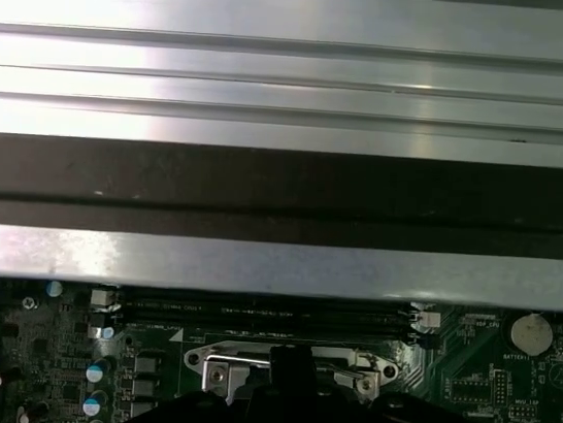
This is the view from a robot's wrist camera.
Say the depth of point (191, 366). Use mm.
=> approx. 195 millimeters
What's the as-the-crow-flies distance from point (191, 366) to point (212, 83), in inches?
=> approx. 5.9 inches
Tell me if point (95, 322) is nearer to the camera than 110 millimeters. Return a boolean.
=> false
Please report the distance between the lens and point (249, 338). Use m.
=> approx. 0.197 meters
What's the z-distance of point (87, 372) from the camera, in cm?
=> approx. 18.5 centimeters
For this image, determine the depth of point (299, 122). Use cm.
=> approx. 23.2 centimeters
